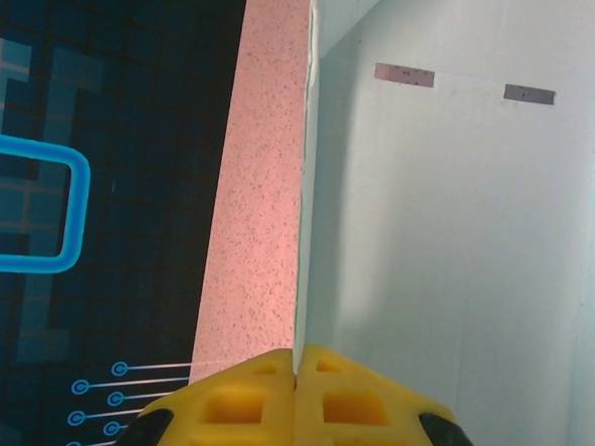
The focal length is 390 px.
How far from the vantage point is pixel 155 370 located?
0.470 meters

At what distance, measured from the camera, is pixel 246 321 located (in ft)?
1.233

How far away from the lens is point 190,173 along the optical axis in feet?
1.516

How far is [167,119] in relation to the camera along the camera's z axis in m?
0.441

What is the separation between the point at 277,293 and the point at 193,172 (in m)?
0.208

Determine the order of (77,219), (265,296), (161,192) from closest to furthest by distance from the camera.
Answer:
(265,296), (77,219), (161,192)

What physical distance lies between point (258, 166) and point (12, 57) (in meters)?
0.254

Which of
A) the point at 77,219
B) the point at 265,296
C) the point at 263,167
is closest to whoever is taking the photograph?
the point at 265,296

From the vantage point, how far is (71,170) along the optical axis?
1.311ft

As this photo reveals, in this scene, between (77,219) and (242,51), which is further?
(242,51)

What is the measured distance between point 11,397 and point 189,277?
0.217 m

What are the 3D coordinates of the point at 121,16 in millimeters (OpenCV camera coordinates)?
(-185, -217, 404)

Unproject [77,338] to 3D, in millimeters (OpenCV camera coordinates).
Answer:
(-242, 127, 423)

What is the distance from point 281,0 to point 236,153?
0.531 feet

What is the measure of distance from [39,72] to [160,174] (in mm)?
149

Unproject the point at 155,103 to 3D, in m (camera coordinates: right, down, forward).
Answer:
(-0.159, -0.133, 0.433)

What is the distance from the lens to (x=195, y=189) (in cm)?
46.8

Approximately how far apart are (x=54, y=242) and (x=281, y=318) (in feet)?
0.849

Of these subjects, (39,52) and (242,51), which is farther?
(242,51)

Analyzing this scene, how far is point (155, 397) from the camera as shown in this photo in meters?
0.475

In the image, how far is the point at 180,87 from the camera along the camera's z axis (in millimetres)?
443

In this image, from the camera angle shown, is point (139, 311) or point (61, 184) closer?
point (61, 184)

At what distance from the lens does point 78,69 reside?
391 mm
